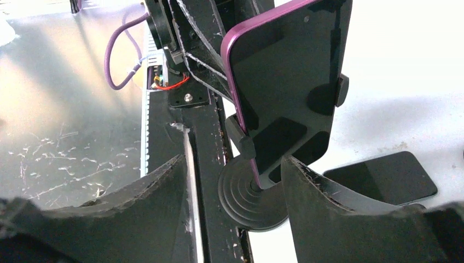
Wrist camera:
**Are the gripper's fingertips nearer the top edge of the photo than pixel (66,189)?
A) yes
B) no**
A

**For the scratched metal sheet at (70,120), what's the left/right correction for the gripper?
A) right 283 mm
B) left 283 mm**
B

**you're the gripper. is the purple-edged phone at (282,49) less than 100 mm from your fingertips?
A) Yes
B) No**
A

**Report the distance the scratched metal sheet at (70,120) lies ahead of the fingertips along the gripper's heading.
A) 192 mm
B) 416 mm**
A

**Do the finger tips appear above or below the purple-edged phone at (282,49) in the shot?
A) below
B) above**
A

